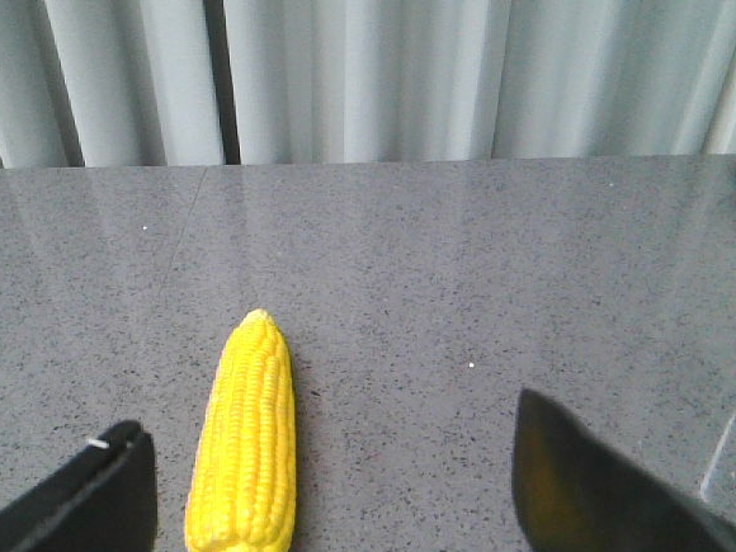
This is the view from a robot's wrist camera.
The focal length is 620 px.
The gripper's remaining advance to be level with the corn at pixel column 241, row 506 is 0.128 m.
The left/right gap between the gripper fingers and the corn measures 0.041 m left.
